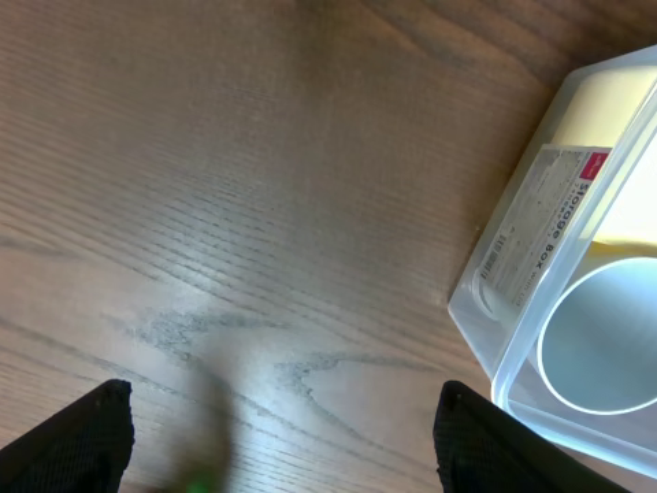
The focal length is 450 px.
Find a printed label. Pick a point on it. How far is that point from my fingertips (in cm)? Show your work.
Where the fingertips would meet: pixel (272, 404), depth: about 9.5 cm
Printed label: pixel (567, 166), depth: about 20.8 cm
Forward = object depth - fingertip depth = 20.8 - 9.5 = 11.3 cm
Right of the fingertips: about 13.8 cm
Down from the fingertips: about -7.2 cm
Distance = sqrt(forward^2 + right^2 + down^2) = sqrt(11.3^2 + 13.8^2 + (-7.2)^2) = 19.2 cm
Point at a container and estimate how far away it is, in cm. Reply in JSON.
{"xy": [490, 321], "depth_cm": 22.3}
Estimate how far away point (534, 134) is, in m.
0.257
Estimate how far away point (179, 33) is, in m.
0.245
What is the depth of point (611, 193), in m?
0.171
